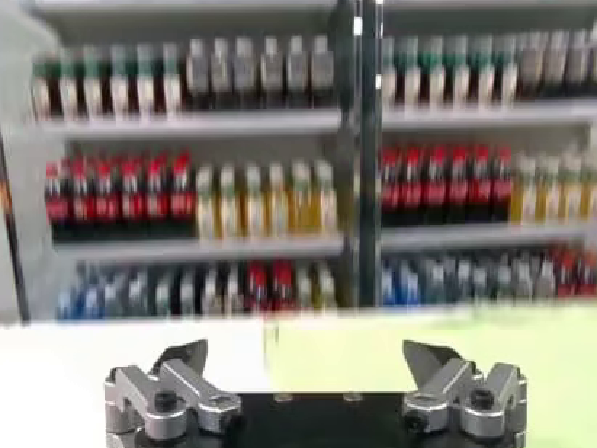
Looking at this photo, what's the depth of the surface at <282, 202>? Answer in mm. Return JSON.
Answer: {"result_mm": 1408}
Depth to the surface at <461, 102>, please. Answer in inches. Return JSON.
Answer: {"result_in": 56.5}
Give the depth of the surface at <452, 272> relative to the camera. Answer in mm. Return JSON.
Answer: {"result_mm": 1518}
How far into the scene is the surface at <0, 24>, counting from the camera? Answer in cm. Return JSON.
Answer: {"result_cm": 122.2}
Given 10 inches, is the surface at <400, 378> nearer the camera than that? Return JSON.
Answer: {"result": false}
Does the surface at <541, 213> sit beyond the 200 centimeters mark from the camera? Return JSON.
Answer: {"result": false}
